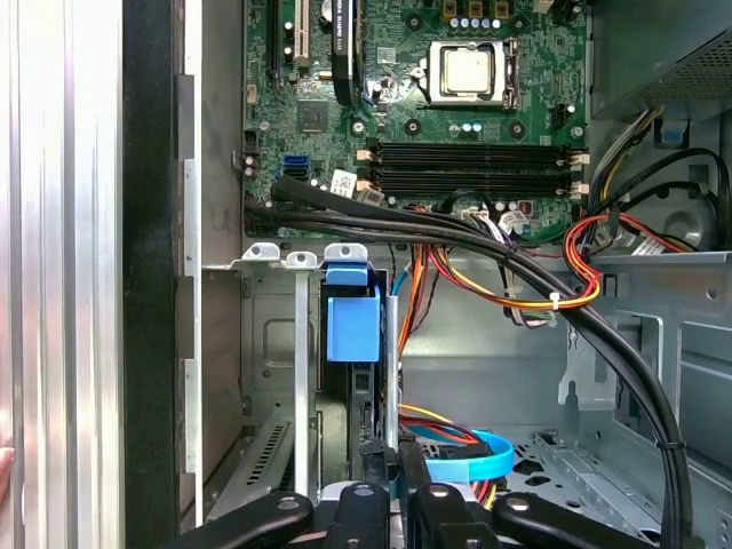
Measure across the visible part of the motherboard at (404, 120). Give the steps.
Real span ≈ 24.7 cm
Endpoints: (245, 120), (585, 120)
Apparent span = 585 − 245 = 340 px
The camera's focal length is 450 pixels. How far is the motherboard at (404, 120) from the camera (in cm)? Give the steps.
Distance = focal length × real span ÷ apparent span = 450 × 24.7 ÷ 340 = 32.7 cm
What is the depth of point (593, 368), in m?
0.29
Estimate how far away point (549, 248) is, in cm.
33.3
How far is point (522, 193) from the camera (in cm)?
32.1
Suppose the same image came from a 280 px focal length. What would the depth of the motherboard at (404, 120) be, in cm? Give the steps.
Distance = focal length × real span ÷ apparent span = 280 × 24.7 ÷ 340 = 20.3 cm
